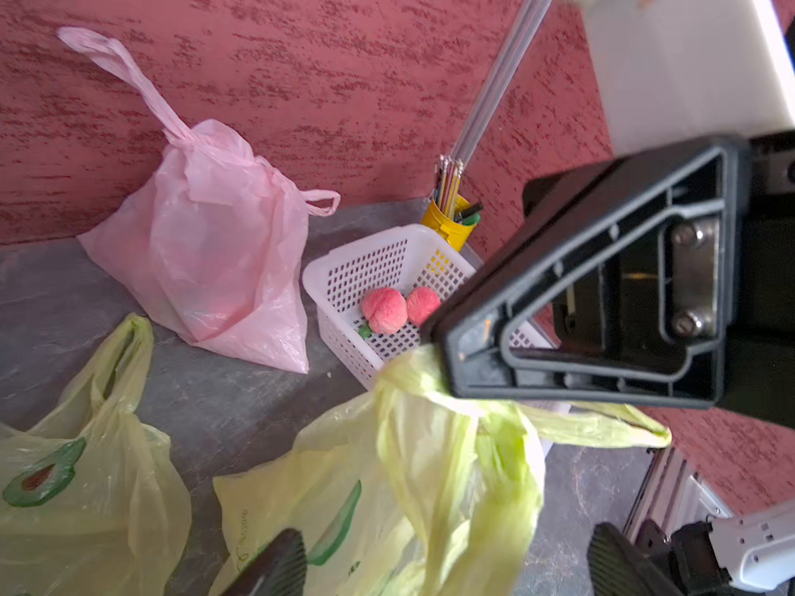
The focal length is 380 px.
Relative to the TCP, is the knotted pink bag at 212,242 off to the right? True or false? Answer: False
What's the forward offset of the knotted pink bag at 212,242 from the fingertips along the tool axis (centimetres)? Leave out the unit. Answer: 32.1
